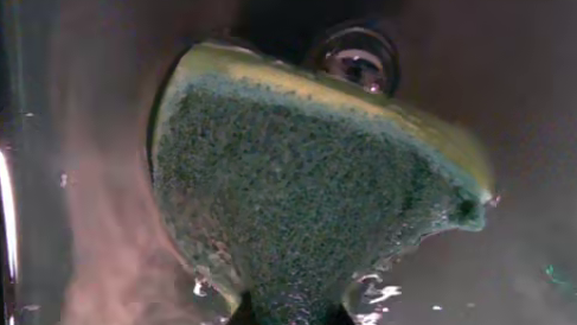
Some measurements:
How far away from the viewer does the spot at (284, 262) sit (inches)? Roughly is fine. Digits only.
3
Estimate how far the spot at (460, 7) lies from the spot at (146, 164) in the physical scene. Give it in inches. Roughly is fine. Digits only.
3
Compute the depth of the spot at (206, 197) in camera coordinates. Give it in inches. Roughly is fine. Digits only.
3
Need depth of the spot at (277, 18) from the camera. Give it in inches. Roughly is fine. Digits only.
3
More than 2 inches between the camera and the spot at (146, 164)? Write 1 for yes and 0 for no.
1
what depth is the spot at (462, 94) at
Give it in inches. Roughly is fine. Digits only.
3
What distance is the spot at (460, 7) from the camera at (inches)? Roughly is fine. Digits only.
3
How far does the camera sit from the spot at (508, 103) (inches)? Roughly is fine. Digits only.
3
